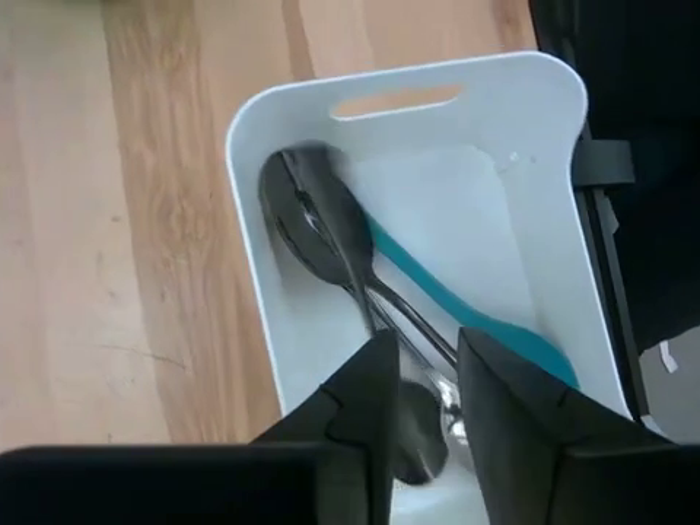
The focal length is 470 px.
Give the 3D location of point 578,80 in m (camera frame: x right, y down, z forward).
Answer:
(0.093, -0.074, 0.185)

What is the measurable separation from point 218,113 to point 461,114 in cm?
12.6

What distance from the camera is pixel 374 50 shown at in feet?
0.867

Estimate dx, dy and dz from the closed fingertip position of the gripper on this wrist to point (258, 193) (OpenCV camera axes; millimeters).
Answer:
(-60, -51, 109)

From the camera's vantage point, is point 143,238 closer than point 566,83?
No

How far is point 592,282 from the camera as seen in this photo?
19.8cm

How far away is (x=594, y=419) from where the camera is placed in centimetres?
6.2

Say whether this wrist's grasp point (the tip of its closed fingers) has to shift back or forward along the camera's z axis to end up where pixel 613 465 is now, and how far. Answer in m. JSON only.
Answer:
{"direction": "back", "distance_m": 0.064}

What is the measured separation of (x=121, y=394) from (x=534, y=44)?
0.295m

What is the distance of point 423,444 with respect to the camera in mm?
225

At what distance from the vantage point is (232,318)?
242 millimetres

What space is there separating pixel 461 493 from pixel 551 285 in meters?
0.113

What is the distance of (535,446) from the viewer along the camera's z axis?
6.2cm

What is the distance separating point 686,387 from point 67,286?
1.101 meters

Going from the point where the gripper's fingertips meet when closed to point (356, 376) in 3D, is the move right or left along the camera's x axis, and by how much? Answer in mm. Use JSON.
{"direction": "left", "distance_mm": 19}

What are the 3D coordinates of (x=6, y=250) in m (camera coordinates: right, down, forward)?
(-0.163, -0.006, 0.238)

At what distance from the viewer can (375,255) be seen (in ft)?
0.809

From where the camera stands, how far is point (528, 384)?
73 mm

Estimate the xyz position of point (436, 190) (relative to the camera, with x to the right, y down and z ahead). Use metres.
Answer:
(0.047, -0.039, 0.253)

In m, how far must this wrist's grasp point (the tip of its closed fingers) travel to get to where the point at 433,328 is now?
0.138

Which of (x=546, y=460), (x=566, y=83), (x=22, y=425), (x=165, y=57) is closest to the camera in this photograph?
(x=546, y=460)

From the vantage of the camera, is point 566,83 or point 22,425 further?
point 22,425

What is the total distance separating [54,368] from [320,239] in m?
0.139

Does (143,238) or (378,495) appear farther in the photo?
(143,238)

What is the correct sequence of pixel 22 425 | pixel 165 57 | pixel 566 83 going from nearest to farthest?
pixel 566 83 < pixel 22 425 < pixel 165 57

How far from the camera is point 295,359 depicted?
0.786 feet

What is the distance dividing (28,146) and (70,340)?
3.83 inches
